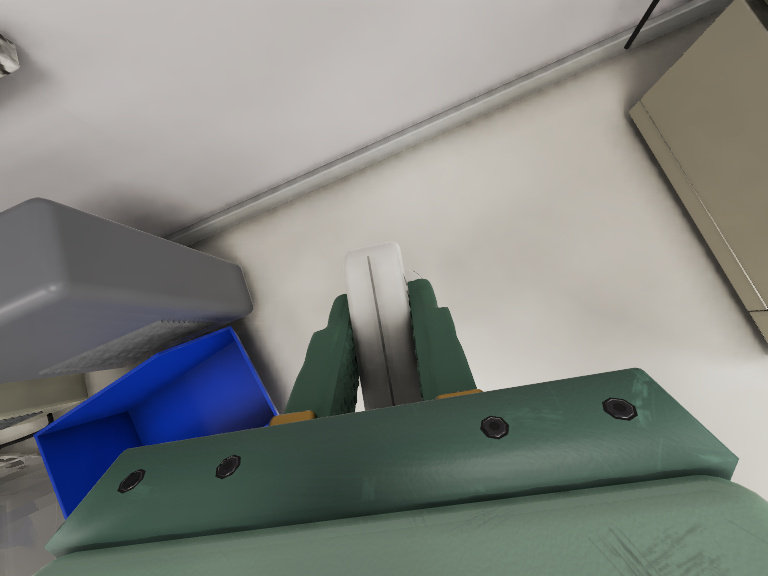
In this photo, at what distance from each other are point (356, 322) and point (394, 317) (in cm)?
1.5

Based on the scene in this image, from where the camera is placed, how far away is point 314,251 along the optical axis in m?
0.484

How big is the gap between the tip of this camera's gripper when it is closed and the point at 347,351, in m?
0.043

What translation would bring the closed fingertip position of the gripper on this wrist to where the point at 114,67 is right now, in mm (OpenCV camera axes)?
(-211, -180, 93)

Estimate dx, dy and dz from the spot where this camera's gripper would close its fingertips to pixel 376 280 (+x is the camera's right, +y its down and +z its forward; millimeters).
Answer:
(-4, -11, -27)

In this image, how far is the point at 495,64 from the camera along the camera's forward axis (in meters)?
0.401

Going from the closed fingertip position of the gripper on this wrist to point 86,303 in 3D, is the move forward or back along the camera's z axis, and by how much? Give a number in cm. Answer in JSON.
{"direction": "forward", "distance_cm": 9.5}

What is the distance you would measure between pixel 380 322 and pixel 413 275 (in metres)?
0.158

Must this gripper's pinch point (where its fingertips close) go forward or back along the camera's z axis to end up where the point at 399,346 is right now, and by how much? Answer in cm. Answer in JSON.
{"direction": "back", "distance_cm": 3.3}

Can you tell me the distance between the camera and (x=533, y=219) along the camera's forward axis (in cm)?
44.9

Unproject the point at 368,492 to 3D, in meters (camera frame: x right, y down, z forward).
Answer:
(-0.002, 0.032, 0.050)

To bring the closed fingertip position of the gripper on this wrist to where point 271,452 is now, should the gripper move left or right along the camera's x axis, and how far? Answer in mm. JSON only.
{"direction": "left", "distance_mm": 22}

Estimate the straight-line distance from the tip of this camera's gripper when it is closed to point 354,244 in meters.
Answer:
0.336

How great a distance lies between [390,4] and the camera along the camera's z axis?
0.919ft

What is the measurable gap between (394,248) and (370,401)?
0.061m

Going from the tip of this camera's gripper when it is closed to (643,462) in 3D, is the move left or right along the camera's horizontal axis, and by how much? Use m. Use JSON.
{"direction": "right", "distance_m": 0.036}

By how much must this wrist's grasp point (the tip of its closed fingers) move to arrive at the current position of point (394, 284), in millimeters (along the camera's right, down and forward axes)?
(3, -9, -28)

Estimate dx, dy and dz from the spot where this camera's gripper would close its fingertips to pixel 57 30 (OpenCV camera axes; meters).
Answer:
(-0.221, -0.182, 0.060)

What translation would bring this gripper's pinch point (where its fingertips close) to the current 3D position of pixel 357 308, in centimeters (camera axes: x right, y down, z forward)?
(-1.1, 0.0, -2.8)

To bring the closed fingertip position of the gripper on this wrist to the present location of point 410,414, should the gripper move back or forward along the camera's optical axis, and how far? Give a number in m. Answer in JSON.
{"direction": "back", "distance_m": 0.091}
